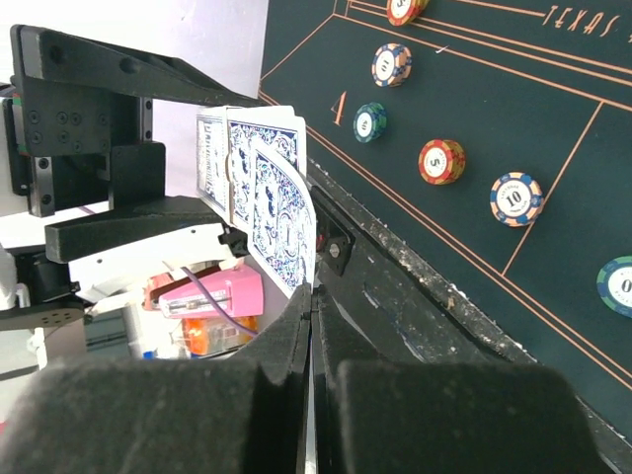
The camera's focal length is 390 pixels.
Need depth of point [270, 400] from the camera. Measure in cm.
4.3
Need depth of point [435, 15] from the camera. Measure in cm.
35.5
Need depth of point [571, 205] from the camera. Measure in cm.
27.8
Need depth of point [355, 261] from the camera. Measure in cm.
52.5
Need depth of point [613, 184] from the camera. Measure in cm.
25.4
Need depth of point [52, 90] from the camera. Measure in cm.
19.2
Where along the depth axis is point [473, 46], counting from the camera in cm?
32.7
